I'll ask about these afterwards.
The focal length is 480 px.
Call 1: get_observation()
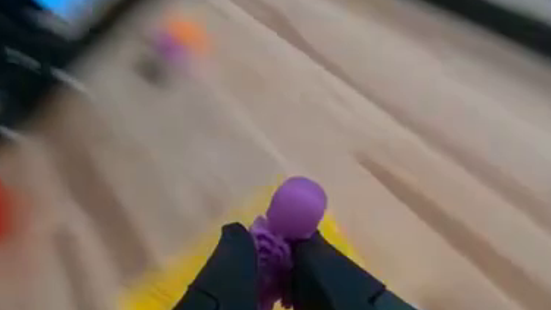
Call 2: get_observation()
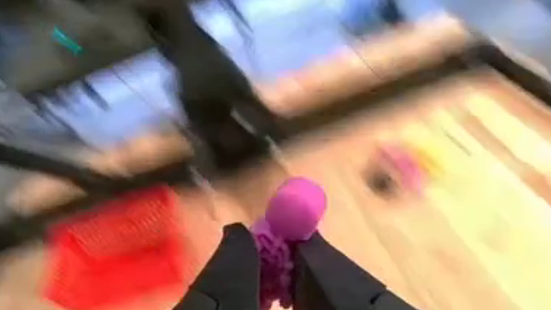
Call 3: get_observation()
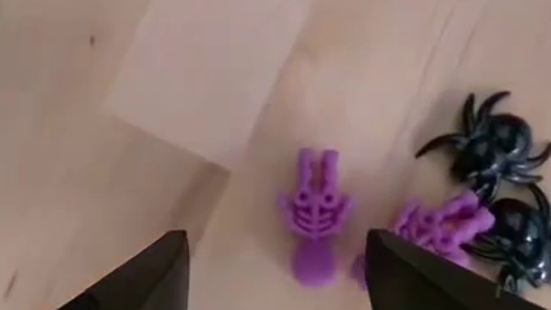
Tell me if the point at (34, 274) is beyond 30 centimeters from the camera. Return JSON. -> {"result": false}
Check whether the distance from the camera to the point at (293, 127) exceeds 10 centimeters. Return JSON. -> {"result": true}
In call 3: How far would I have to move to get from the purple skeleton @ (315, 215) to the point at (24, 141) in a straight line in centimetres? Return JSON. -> {"result_cm": 8.6}
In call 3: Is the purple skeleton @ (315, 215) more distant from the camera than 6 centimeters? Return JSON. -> {"result": true}
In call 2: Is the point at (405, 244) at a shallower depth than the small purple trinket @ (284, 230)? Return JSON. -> {"result": false}
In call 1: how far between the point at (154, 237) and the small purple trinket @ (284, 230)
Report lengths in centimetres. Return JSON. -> {"result_cm": 34.5}
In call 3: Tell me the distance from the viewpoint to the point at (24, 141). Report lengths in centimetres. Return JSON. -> {"result_cm": 13.3}
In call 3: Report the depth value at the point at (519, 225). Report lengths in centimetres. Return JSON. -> {"result_cm": 12.3}
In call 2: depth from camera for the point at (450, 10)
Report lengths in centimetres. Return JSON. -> {"result_cm": 259.7}
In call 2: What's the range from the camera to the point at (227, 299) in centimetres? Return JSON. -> {"result_cm": 6.9}
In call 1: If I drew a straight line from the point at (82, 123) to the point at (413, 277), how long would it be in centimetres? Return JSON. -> {"result_cm": 43.5}
